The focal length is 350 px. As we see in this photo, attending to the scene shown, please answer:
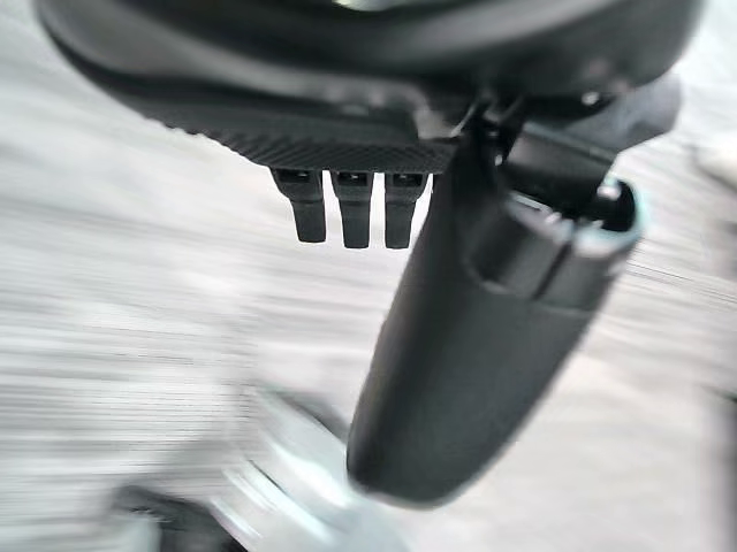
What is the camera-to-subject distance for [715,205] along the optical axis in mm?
1045

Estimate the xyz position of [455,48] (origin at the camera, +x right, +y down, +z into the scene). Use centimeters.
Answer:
(0.9, -3.1, 4.5)

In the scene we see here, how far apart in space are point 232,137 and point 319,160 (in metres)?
0.017

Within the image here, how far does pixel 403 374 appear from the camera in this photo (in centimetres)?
7.6

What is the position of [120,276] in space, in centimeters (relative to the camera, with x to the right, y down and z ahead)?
(-37.6, -1.7, 50.0)

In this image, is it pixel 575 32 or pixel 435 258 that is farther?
pixel 435 258

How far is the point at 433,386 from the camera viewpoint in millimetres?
73

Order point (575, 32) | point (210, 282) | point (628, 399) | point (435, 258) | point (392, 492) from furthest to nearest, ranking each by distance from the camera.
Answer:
1. point (628, 399)
2. point (210, 282)
3. point (392, 492)
4. point (435, 258)
5. point (575, 32)

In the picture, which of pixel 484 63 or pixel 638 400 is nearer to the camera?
pixel 484 63

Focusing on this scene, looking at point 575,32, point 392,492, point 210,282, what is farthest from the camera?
point 210,282

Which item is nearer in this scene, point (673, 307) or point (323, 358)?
point (323, 358)

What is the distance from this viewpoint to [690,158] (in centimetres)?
104.0

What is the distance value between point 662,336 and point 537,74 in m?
1.075

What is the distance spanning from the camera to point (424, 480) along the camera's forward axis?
8.8 cm

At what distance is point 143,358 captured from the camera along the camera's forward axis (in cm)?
49.5

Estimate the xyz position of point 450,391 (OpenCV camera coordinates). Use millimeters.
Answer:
(14, 21, 72)

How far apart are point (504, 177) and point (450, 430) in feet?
0.178

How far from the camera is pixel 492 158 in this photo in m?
0.056

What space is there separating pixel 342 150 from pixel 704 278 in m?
1.266

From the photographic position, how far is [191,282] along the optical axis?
528 millimetres

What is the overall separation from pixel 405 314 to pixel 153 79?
57 mm

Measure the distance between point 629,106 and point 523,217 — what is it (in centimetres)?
2.2

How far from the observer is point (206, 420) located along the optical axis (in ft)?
1.643
